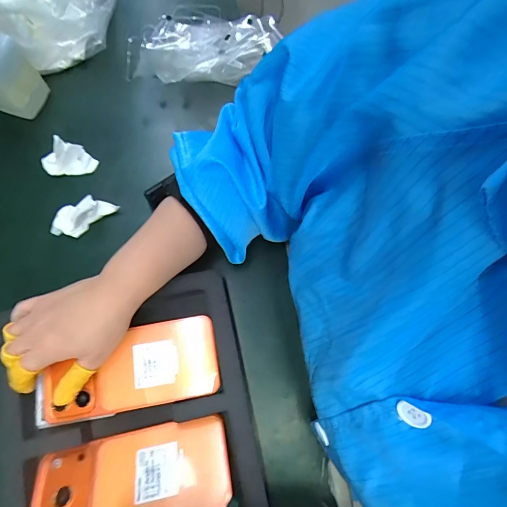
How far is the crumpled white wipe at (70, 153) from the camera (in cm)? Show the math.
Edge pixels: (49, 153), (94, 172)
Real size ≈ 5.6 cm
Size in pixels = √((94 - 49)² + (172 - 153)²) = 49 px
Focal length ≈ 340 px
Depth = focal length × real size / size in pixels = 340 × 5.6 / 49 = 38.9 cm
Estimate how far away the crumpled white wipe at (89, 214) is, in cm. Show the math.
Edge pixels: (50, 232), (119, 206)
Real size ≈ 8.1 cm
Size in pixels = √((119 - 50)² + (232 - 206)²) = 74 px
Depth = focal length × real size / size in pixels = 340 × 8.1 / 74 = 37.2 cm
